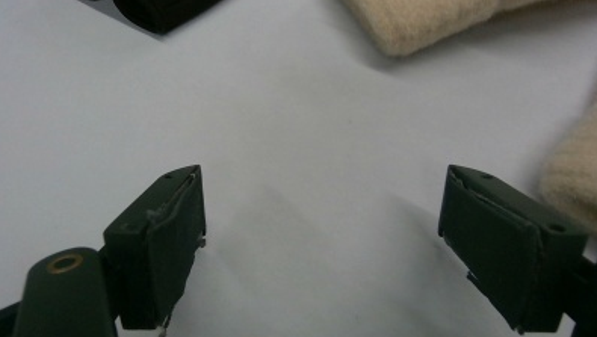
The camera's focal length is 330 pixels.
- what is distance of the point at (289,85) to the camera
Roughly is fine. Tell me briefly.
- About 6 inches.
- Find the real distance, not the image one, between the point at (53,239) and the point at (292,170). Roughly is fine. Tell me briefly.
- Roughly 3 inches in a straight line.
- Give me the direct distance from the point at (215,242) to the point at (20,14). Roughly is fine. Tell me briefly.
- roughly 7 inches
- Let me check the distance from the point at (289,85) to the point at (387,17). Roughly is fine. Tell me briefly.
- Estimated: 2 inches.
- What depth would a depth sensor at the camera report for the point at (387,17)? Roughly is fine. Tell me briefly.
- 5 inches, roughly.
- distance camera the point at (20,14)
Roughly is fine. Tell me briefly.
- About 7 inches from the camera.
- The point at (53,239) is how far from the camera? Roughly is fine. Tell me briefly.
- Estimated at 4 inches.
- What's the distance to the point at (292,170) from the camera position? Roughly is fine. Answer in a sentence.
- The depth is 5 inches.
